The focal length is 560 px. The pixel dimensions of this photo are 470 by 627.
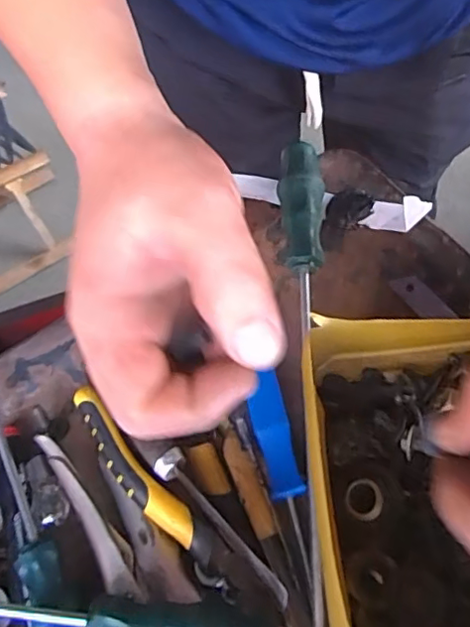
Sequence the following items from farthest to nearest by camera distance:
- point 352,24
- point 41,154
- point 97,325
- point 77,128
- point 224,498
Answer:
point 41,154, point 352,24, point 224,498, point 77,128, point 97,325

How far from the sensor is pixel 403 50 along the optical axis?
44.9 centimetres

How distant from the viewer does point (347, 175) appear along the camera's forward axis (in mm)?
399

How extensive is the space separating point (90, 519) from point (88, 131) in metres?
0.201

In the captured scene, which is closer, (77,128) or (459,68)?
(77,128)

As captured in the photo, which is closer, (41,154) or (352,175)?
(352,175)

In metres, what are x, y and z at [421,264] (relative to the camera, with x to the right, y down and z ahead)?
(0.126, -0.035, 0.368)

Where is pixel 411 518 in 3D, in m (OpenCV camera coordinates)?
(0.082, 0.091, 0.270)

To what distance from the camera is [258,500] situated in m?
0.323

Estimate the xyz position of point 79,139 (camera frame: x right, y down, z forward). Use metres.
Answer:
(-0.068, -0.078, 0.241)

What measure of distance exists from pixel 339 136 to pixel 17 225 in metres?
0.973

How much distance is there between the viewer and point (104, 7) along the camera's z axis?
256 millimetres

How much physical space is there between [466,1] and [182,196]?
377 mm

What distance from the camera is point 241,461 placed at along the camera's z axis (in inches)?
13.02

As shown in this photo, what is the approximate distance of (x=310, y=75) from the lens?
1.595 feet

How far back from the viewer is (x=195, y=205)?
20.1 centimetres

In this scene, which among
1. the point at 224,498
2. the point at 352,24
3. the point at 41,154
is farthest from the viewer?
the point at 41,154

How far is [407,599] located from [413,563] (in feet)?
0.047

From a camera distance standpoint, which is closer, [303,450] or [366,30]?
[303,450]

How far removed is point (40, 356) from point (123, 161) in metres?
0.192

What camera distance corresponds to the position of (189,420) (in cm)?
21.8

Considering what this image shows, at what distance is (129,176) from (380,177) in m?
0.237

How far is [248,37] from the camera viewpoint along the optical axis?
0.445m
